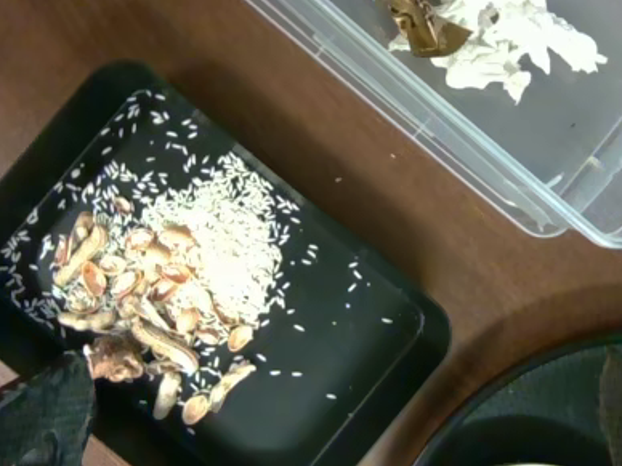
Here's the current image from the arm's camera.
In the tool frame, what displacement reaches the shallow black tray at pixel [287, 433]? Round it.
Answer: 4 centimeters to the left, 22 centimeters down and 17 centimeters forward
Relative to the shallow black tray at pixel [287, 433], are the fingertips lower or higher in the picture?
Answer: higher
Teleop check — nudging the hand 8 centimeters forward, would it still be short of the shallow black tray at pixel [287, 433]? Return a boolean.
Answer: true
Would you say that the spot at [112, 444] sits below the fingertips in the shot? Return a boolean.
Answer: true
